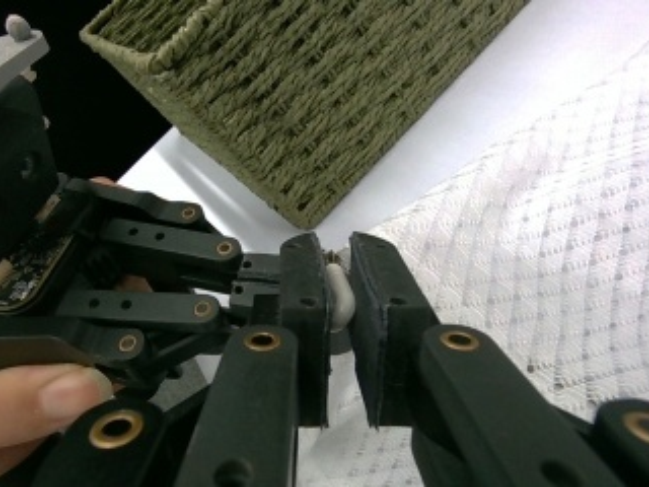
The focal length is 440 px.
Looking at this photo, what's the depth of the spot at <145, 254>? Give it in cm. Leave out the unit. 15.4
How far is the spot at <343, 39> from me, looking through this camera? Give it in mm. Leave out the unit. 210
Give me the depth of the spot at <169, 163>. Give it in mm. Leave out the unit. 408
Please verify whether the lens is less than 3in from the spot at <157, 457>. Yep.
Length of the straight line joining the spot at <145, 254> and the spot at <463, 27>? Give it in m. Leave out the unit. 0.204
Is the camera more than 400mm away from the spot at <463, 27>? Nope.
